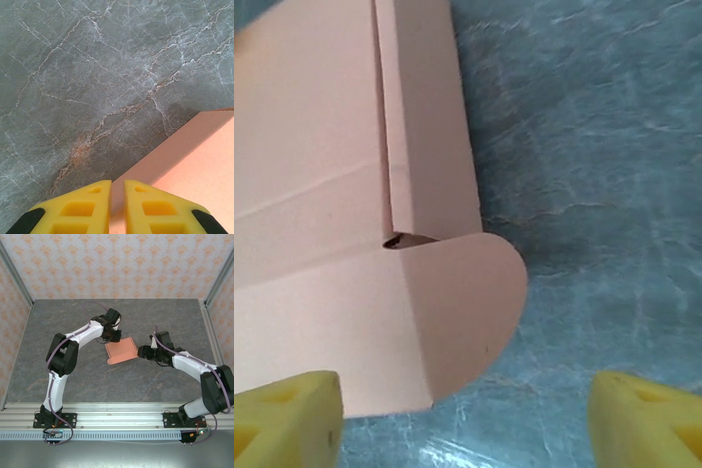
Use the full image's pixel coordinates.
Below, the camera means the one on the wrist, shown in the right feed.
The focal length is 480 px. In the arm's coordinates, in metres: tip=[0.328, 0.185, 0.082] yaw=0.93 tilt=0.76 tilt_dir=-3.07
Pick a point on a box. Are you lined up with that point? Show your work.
Box: pixel (273, 205)
Where the gripper would land if it went straight down: (578, 343)
Offset right in the image ≈ -0.078 m
Offset up in the image ≈ 0.043 m
Image right, in the arm's axes = (cos(yaw), sin(yaw)) = (cos(0.93), sin(0.93)) = (0.598, 0.802)
Image up, in the arm's axes = (-sin(yaw), cos(yaw)) = (-0.802, 0.598)
Move = offset right × image right + offset up × image up = -0.078 × (0.598, 0.802) + 0.043 × (-0.802, 0.598) = (-0.081, -0.037) m
Target = tip + move = (0.328, 0.185) + (-0.081, -0.037) = (0.247, 0.148) m
Distance to move = √((-0.081)² + (-0.037)²) = 0.089 m
Lined up (within 0.02 m)? 0.089 ≥ 0.02, so no
